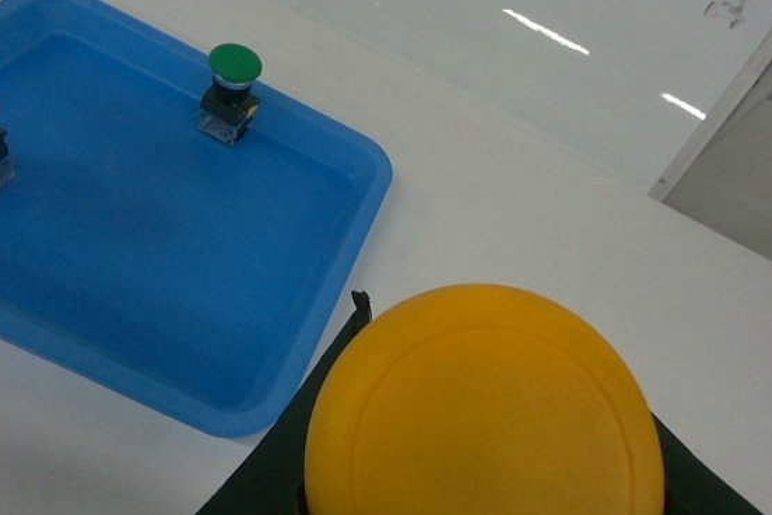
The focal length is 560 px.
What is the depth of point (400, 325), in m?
0.068
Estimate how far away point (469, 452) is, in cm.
6.2
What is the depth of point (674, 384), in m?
0.480
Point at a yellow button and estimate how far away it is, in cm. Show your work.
Position in the image: (487, 410)
Opposite edges: (315, 403), (646, 403)
Span in the image = 646 − 315 = 331 px
Physical span ≈ 3.9 cm
Distance = focal length × physical span ÷ span in the image = 560 × 3.9 ÷ 331 = 6.6 cm
